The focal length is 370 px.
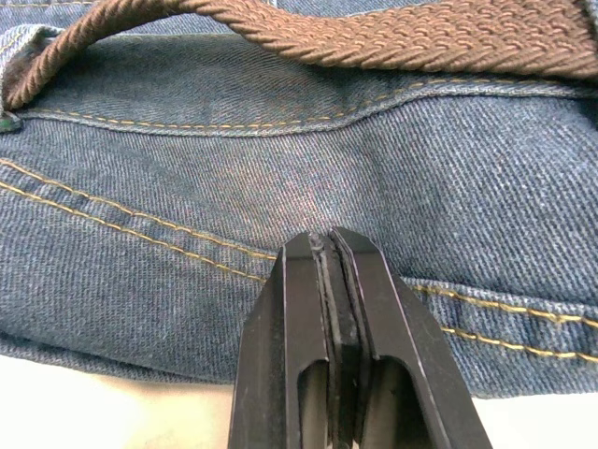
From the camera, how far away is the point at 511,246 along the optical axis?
0.252 feet

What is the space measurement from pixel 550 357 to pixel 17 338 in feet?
0.43

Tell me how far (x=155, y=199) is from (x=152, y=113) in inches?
1.35

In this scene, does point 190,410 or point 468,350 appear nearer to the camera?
point 468,350

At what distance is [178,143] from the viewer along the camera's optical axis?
11.6 centimetres

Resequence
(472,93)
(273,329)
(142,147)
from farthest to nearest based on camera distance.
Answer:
(142,147) → (472,93) → (273,329)

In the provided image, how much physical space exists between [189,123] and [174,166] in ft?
0.05

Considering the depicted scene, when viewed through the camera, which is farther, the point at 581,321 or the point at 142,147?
the point at 142,147

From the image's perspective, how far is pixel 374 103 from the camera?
0.316 feet

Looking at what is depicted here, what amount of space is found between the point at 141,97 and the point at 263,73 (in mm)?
42

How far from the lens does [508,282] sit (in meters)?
0.08

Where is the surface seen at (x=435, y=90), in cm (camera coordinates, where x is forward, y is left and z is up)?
(8.7, -3.3, 3.1)

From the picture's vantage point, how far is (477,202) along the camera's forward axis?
8.0cm

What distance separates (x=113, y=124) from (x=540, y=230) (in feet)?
0.40

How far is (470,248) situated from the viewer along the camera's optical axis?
0.260 ft

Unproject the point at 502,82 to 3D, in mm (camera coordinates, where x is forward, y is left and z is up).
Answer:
(85, -48, 32)

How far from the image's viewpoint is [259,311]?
0.07m

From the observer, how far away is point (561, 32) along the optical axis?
0.08 meters

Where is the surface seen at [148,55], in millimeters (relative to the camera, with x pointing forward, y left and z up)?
(127, 52, 57)

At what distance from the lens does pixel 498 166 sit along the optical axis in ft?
0.26

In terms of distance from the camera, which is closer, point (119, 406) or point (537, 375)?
point (537, 375)

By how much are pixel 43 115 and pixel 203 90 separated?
52mm

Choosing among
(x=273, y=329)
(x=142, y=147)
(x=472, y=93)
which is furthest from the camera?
(x=142, y=147)
